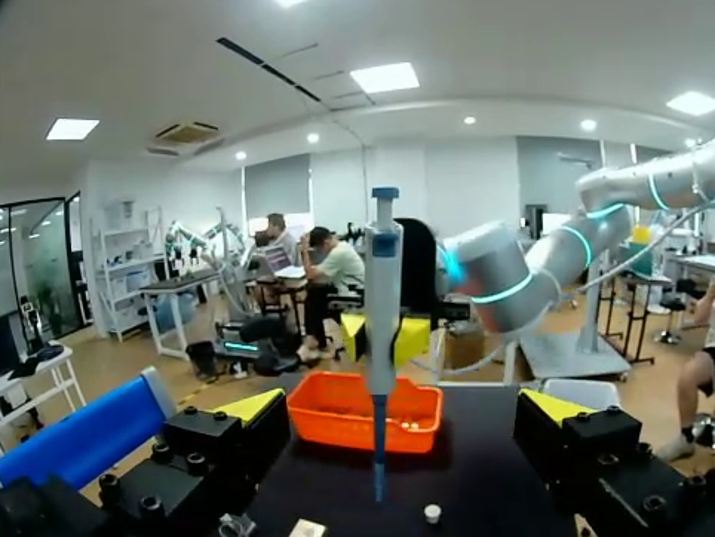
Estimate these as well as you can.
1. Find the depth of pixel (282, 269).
2.79 m
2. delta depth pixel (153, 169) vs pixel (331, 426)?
3.72 m
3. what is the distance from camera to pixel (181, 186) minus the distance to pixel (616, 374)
3.24 m
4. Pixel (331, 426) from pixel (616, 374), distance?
2.30 m
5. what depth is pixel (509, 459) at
0.43 m
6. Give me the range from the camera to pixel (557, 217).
4.24 m
